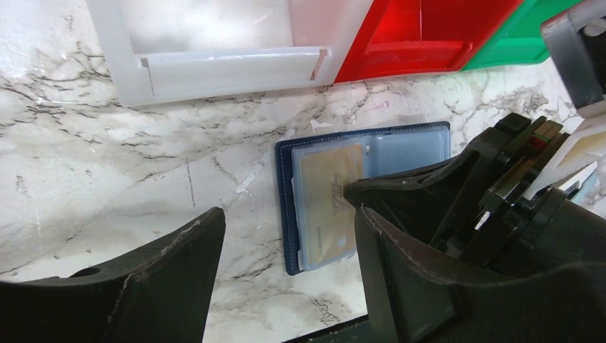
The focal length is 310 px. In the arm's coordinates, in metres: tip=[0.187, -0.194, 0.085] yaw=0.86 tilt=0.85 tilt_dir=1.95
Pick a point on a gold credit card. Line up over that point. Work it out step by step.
Gold credit card: pixel (329, 167)
Where the gripper would land: (244, 188)
Error right in the picture: about 0.061 m
Error up in the picture: about 0.013 m
Picture right, in the arm's axes = (cos(yaw), sin(yaw)) = (cos(0.86), sin(0.86)) = (0.652, 0.758)
Picture up, in the arm's axes = (-sin(yaw), cos(yaw)) = (-0.758, 0.652)
Move = error right * picture right + error up * picture up = 0.061 * (0.652, 0.758) + 0.013 * (-0.758, 0.652) = (0.030, 0.055) m
New position = tip + move = (0.187, -0.194) + (0.030, 0.055) = (0.217, -0.139) m
Length of the move = sqrt(0.030^2 + 0.055^2) = 0.063 m
Lined up to begin with (within 0.02 m)? 0.063 >= 0.02, so no
